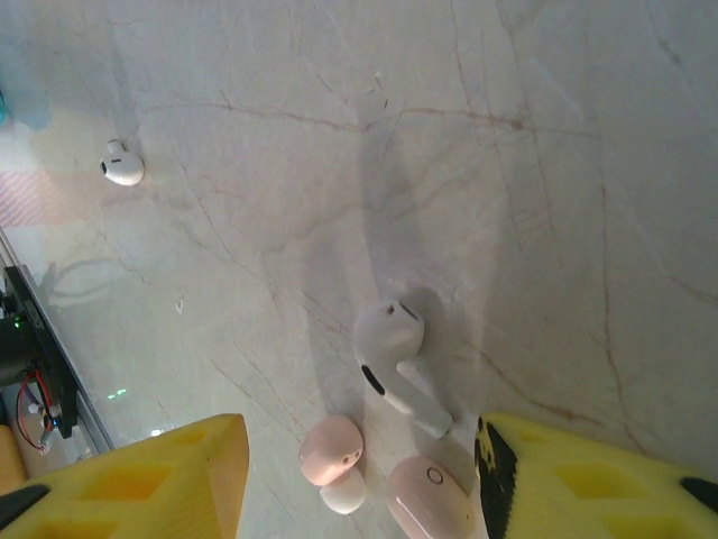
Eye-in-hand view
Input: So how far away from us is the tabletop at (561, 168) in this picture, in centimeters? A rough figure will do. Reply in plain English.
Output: Measured from the camera, the tabletop at (561, 168) is 8 centimeters away.
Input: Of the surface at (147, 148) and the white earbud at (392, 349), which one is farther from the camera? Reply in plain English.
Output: Of the white earbud at (392, 349) and the surface at (147, 148), the one sitting further away is the surface at (147, 148).
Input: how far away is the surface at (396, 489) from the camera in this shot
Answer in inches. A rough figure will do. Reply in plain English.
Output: Measured from the camera, the surface at (396, 489) is 4 inches away.
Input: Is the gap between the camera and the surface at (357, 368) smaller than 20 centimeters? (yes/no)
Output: Yes.
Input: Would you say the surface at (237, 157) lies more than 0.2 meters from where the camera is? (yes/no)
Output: No.
